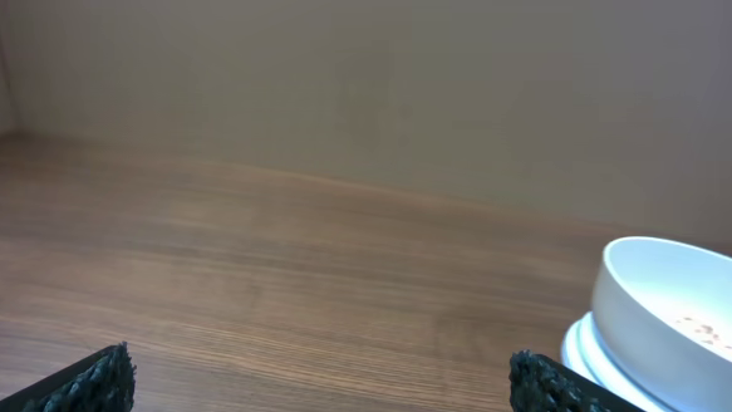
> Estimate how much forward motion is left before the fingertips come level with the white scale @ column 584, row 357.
17.0 centimeters.
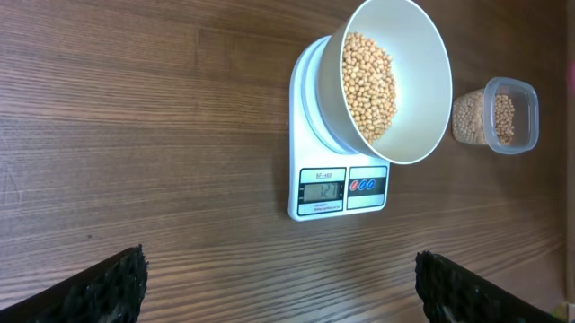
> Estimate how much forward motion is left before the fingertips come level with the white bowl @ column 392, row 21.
28.1 centimeters.
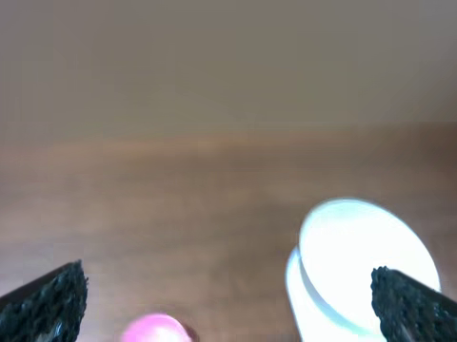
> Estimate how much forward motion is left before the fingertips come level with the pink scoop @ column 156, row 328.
17.3 centimeters.
